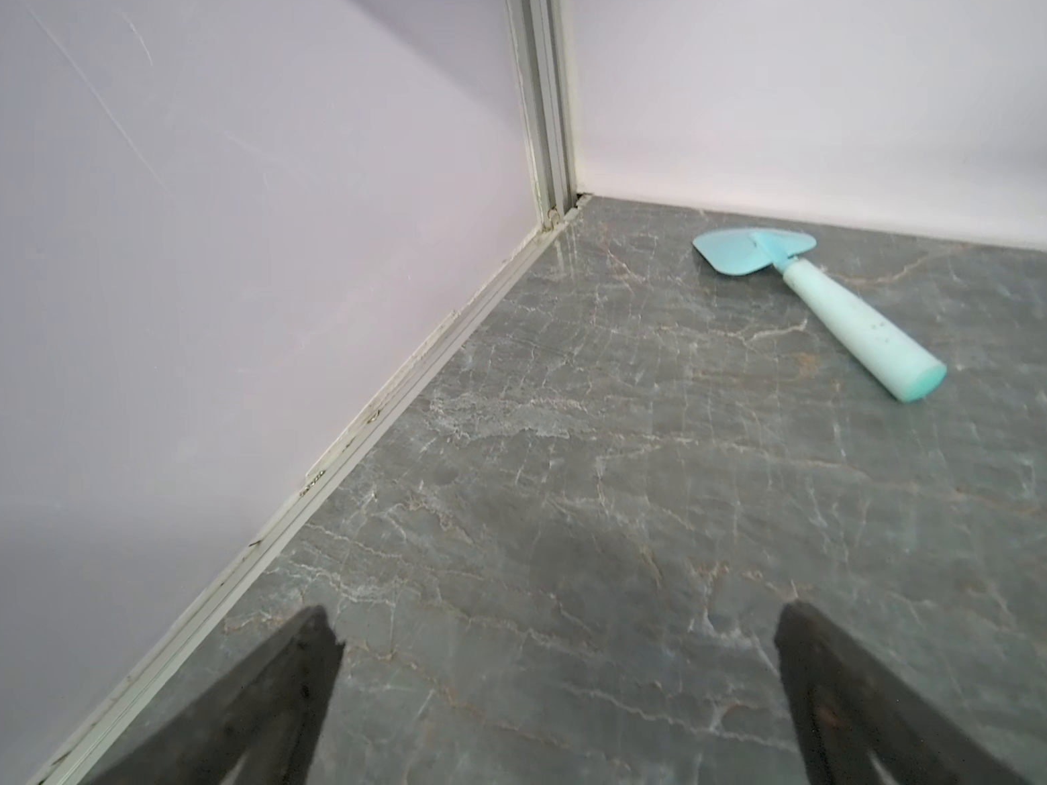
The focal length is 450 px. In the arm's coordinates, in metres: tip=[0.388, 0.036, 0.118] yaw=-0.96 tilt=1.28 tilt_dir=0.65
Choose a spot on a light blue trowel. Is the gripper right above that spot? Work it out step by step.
Light blue trowel: at (825, 301)
Spot straight below the gripper: (582, 744)
Gap right in the image ≈ 0.161 m
Gap up in the image ≈ 0.195 m
Image right, in the arm's axes = (cos(yaw), sin(yaw)) = (cos(-0.96), sin(-0.96)) = (0.574, -0.819)
Image up, in the arm's axes = (-sin(yaw), cos(yaw)) = (0.819, 0.574)
Move = gap right × image right + gap up × image up = 0.161 × (0.574, -0.819) + 0.195 × (0.819, 0.574) = (0.252, -0.020) m
Target = tip + move = (0.388, 0.036) + (0.252, -0.020) = (0.640, 0.016) m
Length of the move = √(0.252² + (-0.020)²) = 0.253 m
Lined up (within 0.02 m)? 0.253 ≥ 0.02, so no
